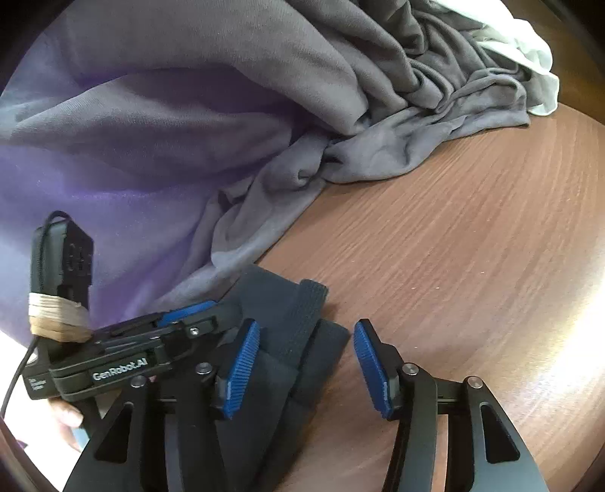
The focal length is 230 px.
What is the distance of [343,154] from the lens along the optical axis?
183 mm

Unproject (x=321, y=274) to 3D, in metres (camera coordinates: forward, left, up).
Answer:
(0.172, -0.012, -0.014)

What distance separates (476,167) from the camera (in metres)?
0.140

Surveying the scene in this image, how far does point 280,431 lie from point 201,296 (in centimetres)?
14.8

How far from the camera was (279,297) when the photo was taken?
146 millimetres

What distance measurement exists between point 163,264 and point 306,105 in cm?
21.7

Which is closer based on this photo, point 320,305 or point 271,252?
point 320,305

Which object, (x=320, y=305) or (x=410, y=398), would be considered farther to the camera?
(x=320, y=305)

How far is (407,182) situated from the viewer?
17.3 cm

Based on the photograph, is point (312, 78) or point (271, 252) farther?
point (271, 252)

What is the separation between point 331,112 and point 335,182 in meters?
0.076

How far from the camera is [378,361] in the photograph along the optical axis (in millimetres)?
80

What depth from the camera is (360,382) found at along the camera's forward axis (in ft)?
0.373

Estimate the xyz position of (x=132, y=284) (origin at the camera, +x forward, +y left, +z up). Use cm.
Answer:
(20.3, 19.3, -3.0)

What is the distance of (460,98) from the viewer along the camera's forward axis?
0.143 m

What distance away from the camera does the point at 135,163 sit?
138mm

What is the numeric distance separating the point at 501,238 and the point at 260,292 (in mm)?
165
